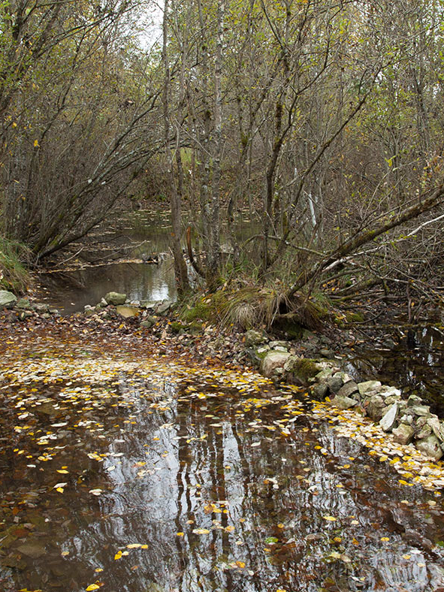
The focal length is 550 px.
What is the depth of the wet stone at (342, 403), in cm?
603.9
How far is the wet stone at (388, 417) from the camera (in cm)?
539.1
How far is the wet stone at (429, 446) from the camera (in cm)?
488.3
